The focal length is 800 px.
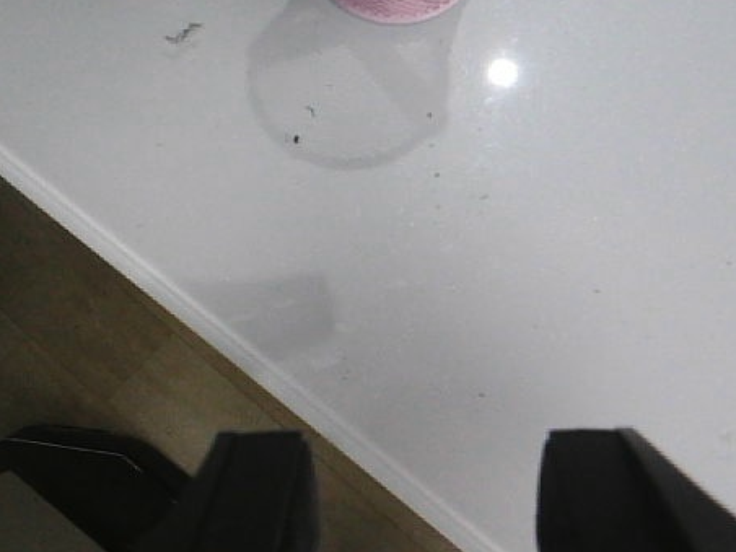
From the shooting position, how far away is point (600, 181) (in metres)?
0.357

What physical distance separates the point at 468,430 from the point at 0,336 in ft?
3.360

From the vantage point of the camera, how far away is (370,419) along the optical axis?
32.5cm

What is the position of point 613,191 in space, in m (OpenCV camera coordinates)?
(0.110, -0.038, 0.356)

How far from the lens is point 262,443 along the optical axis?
0.104m

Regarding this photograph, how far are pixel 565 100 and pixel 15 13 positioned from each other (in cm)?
25.9

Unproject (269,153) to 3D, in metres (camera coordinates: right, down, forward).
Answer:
(-0.044, -0.055, 0.362)

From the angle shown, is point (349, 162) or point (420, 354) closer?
point (420, 354)

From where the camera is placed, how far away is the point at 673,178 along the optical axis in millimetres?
358

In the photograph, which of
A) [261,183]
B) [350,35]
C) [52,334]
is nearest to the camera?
[261,183]

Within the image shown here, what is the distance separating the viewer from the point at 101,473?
101.4cm

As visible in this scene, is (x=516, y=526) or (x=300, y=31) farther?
(x=300, y=31)

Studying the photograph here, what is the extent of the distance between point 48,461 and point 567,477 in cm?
101.6

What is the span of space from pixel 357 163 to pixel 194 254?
0.268 feet

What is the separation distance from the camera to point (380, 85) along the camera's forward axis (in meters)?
0.373

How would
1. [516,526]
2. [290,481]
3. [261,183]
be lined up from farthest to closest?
[261,183]
[516,526]
[290,481]

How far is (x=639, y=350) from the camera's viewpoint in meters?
0.333

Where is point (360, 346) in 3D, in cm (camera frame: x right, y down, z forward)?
(-0.3, 2.9, 33.5)

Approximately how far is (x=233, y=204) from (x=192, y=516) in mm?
273

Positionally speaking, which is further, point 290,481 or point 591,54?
point 591,54

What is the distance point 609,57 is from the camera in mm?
377

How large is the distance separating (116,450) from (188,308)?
0.788 m

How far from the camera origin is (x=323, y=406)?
32.7 cm
